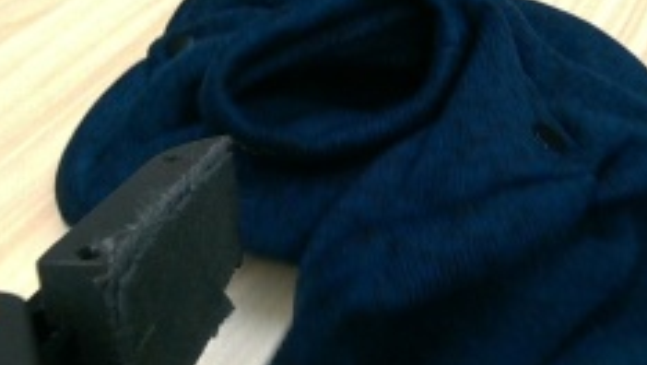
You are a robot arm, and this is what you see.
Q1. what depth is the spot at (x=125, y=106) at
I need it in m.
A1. Roughly 0.221 m.

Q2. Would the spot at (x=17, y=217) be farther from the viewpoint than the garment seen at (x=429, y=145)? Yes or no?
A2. Yes.

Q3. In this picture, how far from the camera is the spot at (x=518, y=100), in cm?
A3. It's 16.7 cm away.

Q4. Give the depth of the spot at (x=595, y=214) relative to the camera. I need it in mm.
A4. Approximately 173 mm.

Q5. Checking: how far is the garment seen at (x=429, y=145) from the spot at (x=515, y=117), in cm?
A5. approx 2.7 cm

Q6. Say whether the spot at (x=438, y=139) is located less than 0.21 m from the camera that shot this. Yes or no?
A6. Yes.

